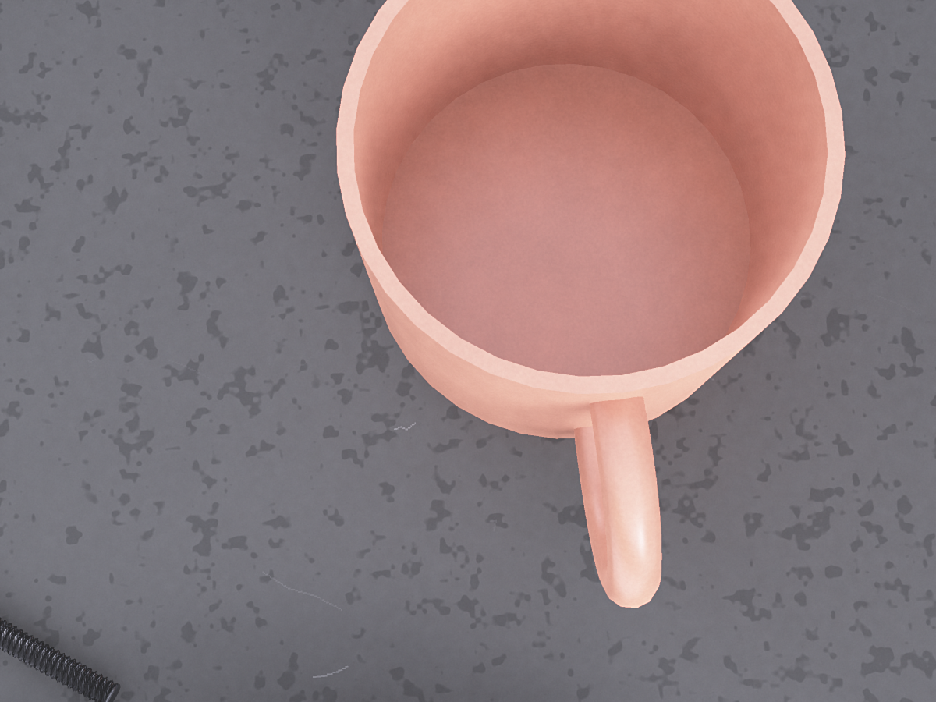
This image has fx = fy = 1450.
Need depth of pixel (734, 577) from the camera. Report lengths in centimeters.
Around 31.5 cm.
What margin of depth does pixel (753, 171) have over pixel (345, 162), in centimeters?
Pixel (753, 171) is 5.9 cm farther back.
In the actual world, pixel (688, 409) is how far from the mug at pixel (588, 214), in centimeters?
They're about 4.9 cm apart.
So how far away from us is the mug at pixel (588, 214) in this picture, in centimeters?
It's roughly 32.4 cm from the lens.
Estimate the distance from the camera to pixel (753, 324). Report lengths in centimeters.
24.6 cm or so.
Tell me how far into the scene pixel (688, 409) sits, measured from the camera. Report lengths in centimeters.
About 32.1 cm from the camera.
Need depth of pixel (707, 246) from the camera. Report lengths in centimeters.
Approximately 32.2 cm.
